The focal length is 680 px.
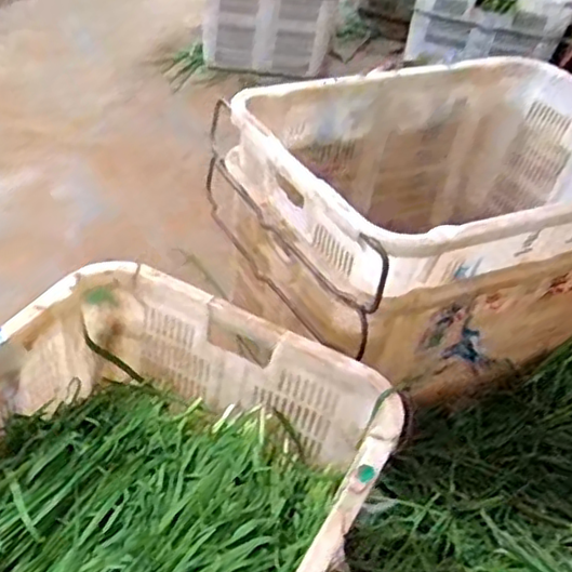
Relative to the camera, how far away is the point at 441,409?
1.140 m

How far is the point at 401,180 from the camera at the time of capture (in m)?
1.395

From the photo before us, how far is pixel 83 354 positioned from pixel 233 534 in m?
0.347

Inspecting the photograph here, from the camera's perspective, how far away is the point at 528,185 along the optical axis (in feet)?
4.761

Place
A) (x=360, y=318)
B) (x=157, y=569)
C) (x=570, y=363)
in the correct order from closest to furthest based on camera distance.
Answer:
(x=157, y=569)
(x=360, y=318)
(x=570, y=363)

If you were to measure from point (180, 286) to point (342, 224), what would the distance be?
22.0cm

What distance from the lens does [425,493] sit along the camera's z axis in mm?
1052

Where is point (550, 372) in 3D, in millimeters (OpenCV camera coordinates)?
(430, 154, 1202)

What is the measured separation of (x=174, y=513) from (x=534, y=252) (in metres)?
0.646

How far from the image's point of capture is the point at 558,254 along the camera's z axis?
111.0 cm

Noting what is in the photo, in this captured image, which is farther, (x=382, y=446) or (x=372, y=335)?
(x=372, y=335)

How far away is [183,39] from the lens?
7.161 ft

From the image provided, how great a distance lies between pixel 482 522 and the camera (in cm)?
96.6

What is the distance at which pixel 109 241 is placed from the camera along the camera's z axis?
1.425 metres

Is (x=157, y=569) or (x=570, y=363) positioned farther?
(x=570, y=363)

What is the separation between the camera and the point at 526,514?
1041 millimetres

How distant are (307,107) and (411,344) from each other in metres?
0.423

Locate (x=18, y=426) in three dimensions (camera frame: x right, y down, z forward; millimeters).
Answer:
(-351, 183, 841)

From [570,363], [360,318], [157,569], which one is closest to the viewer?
[157,569]

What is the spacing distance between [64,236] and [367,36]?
1.347 meters

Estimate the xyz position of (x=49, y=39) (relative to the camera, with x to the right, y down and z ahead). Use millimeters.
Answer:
(-763, -764, 2266)

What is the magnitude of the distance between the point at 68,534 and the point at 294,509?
29.2cm

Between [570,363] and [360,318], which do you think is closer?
[360,318]
